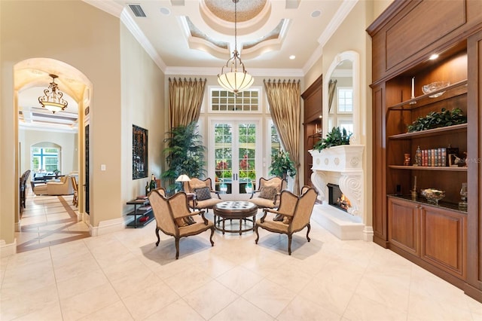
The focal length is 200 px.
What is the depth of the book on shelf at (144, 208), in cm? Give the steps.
Edges: (137, 209), (151, 207)
Actual size ≈ 32.1 cm
Size in pixels = √((151 - 137)² + (209 - 207)²) = 14 px
Distance from the camera = focal length × actual size / size in pixels = 200 × 32.1 / 14 = 458.6 cm
